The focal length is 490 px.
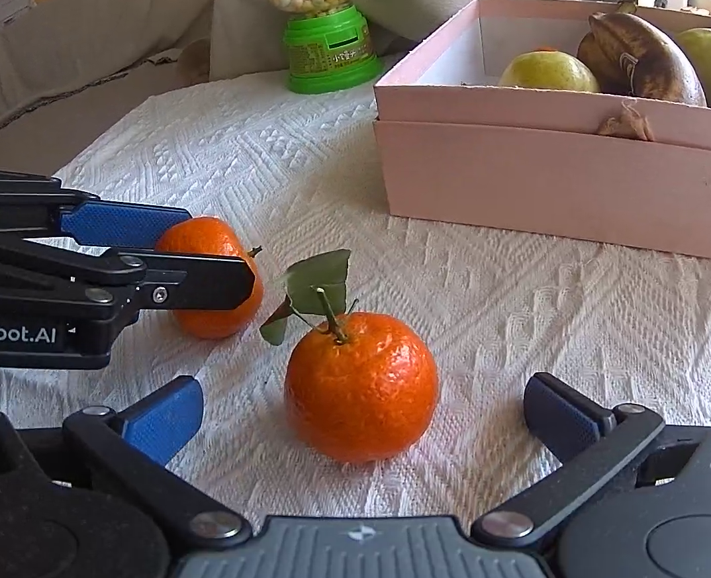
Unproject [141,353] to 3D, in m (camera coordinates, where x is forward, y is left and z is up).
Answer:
(0.200, 0.093, -0.029)

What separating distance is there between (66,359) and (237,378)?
8.3 centimetres

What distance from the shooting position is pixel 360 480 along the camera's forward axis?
14.1 centimetres

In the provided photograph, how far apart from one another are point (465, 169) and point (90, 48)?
4.073ft

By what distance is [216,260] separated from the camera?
0.515ft

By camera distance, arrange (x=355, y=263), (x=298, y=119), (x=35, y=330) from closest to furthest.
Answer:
1. (x=35, y=330)
2. (x=355, y=263)
3. (x=298, y=119)

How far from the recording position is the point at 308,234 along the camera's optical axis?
242mm

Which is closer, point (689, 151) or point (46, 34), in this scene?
point (689, 151)

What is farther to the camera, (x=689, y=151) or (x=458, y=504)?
(x=689, y=151)

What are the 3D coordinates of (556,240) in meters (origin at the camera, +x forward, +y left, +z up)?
(0.203, -0.088, 0.020)

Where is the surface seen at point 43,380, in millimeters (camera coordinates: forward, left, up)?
(197, 147, -45)

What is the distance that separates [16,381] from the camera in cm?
19.8

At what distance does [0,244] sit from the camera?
0.11 meters

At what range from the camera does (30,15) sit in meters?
1.02

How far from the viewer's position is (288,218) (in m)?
0.26

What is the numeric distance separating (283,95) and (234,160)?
119 millimetres

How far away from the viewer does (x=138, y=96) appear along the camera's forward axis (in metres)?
0.78

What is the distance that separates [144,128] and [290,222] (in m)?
0.28

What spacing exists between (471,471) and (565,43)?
11.87 inches

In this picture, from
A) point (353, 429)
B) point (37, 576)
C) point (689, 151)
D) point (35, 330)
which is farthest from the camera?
point (689, 151)

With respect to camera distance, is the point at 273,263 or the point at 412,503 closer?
the point at 412,503

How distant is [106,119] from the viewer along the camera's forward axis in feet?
2.45

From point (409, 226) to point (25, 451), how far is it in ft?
0.62
